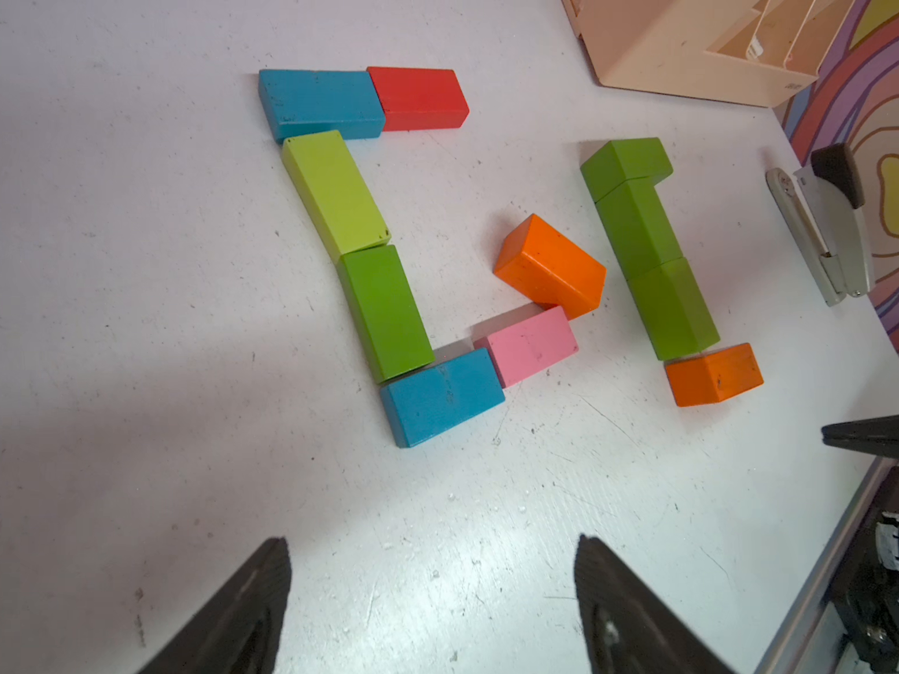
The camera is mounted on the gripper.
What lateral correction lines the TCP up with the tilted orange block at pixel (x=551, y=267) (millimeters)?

Right: 69 millimetres

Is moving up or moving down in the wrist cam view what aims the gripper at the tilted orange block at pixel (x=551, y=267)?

Up

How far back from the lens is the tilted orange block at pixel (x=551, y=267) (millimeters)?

Roughly 222 millimetres

